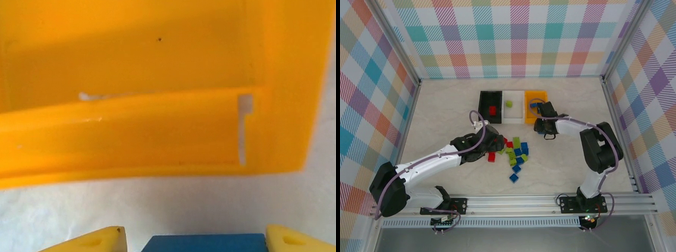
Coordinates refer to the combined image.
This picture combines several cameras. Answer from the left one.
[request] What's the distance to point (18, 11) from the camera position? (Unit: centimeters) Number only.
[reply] 12.5
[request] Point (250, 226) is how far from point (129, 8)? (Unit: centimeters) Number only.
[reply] 9.2
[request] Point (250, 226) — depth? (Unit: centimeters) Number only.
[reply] 10.5
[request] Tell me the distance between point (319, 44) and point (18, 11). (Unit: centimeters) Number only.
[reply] 11.7
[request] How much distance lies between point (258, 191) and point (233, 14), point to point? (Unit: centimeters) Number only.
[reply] 6.3
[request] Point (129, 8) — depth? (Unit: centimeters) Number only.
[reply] 11.4
